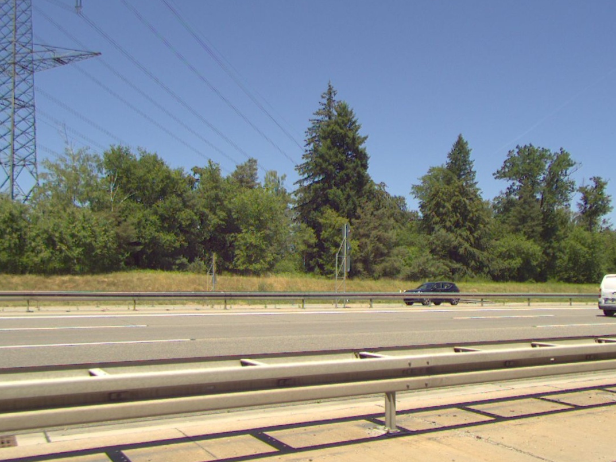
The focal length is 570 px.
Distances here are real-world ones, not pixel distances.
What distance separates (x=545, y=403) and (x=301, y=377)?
11.5ft

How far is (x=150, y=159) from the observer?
224 ft

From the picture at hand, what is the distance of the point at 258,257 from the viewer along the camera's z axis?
221ft

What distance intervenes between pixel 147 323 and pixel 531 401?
10487 mm

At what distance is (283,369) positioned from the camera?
14.5 ft

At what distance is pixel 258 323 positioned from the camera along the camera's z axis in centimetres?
1547

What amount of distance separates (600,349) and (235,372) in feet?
15.5

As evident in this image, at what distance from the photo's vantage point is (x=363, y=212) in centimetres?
7953

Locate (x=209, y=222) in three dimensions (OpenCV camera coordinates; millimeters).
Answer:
(-11731, -848, 67010)

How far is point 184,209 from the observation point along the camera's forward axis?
67.8 metres

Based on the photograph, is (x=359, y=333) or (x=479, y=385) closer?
(x=479, y=385)

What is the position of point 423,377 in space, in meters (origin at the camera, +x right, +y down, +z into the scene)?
(1.07, 1.31, 5.23)

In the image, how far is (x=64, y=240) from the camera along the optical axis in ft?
172

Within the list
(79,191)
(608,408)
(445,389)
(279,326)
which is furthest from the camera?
(79,191)

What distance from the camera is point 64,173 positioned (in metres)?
62.2

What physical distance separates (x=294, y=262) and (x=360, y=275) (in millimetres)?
12733

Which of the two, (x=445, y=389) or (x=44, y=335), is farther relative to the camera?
(x=44, y=335)

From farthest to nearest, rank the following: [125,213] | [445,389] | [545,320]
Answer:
1. [125,213]
2. [545,320]
3. [445,389]

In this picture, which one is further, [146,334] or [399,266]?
[399,266]

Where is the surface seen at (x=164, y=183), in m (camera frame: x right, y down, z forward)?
(-17.18, -5.32, 67.03)

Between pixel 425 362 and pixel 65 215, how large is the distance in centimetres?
5363

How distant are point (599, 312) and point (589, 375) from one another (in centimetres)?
1691

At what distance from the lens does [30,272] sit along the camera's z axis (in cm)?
5100
